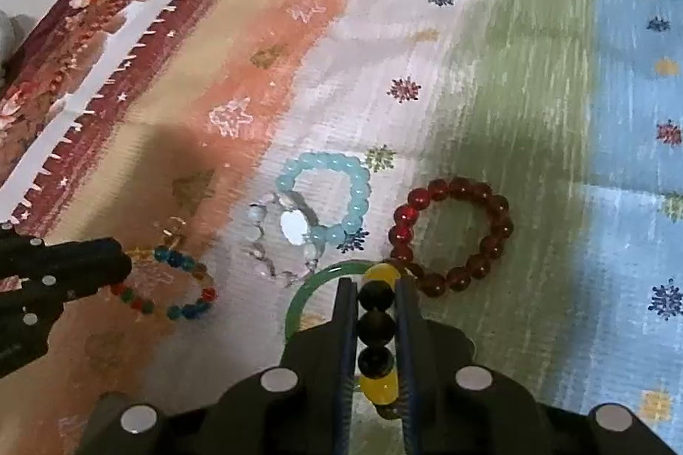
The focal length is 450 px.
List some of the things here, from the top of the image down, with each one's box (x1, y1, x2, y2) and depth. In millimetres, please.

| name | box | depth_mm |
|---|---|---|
| light blue bead bracelet | [276, 152, 371, 247] | 270 |
| dark red bead bracelet | [388, 177, 514, 297] | 237 |
| green bangle | [284, 260, 375, 342] | 251 |

